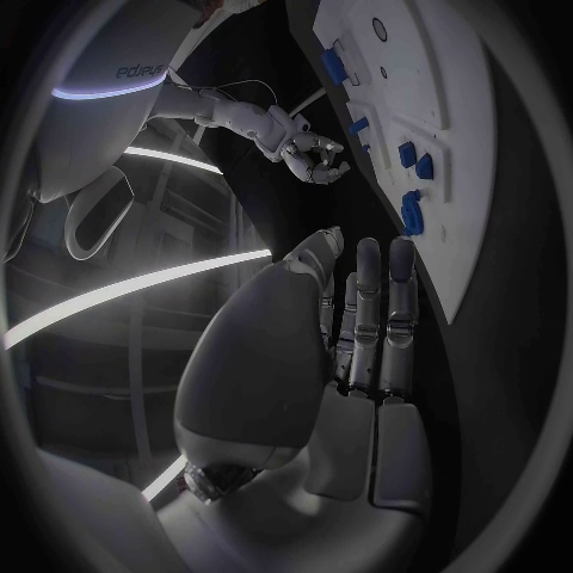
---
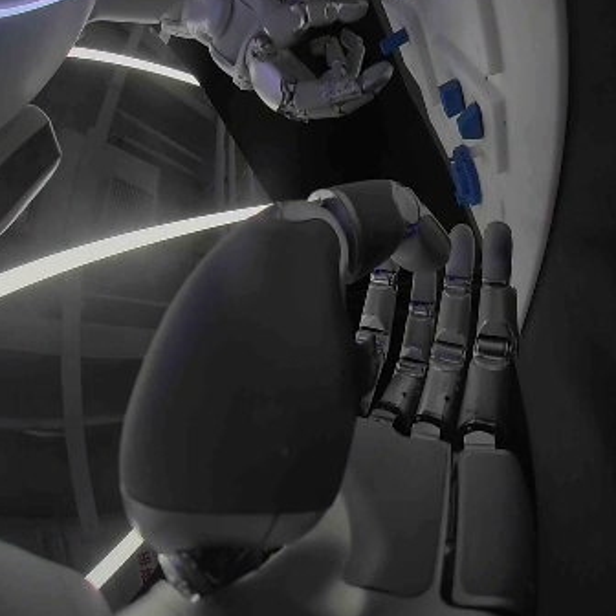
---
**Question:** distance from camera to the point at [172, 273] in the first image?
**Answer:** About 1.19 m.

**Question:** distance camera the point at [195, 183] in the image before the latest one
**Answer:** About 2.18 m.

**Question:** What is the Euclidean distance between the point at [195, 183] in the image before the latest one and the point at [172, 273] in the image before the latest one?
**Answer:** About 1.69 m.

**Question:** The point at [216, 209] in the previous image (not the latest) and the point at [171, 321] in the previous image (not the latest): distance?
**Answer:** About 1.63 m.

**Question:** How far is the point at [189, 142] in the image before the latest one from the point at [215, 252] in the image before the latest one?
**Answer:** About 1.78 m.

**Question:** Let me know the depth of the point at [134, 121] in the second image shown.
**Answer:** About 1.71 m.

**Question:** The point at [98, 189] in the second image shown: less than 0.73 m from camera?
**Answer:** No.

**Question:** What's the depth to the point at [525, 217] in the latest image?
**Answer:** About 0.12 m.

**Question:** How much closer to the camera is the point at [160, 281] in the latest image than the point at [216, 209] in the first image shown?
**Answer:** 0.49 m.

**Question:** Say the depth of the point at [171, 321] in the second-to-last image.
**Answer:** About 1.59 m.

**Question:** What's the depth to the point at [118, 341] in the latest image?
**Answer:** About 1.41 m.

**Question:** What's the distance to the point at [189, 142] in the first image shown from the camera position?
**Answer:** About 2.12 m.

